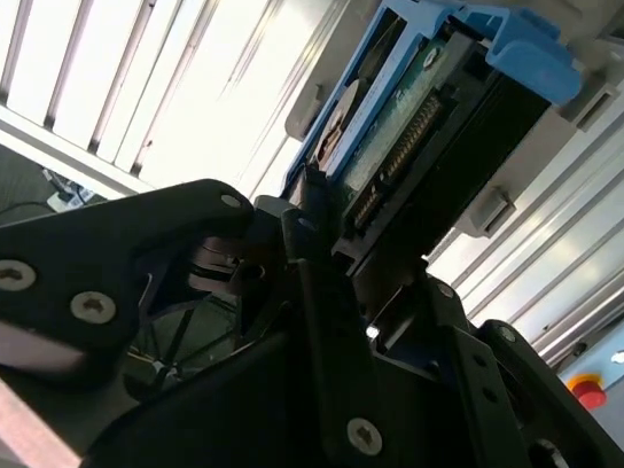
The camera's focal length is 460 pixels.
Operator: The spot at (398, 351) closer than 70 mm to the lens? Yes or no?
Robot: No.
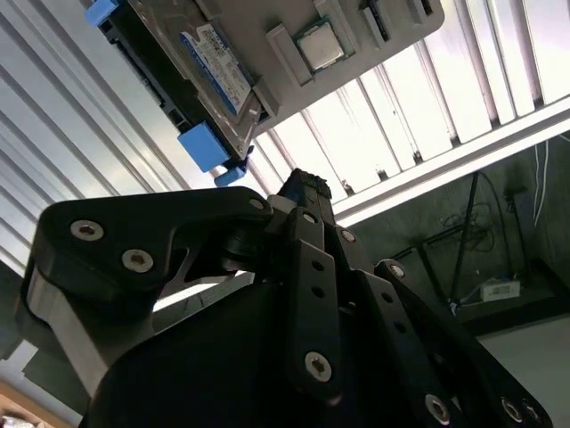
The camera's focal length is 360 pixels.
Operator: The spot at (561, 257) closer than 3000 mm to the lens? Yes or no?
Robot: Yes.
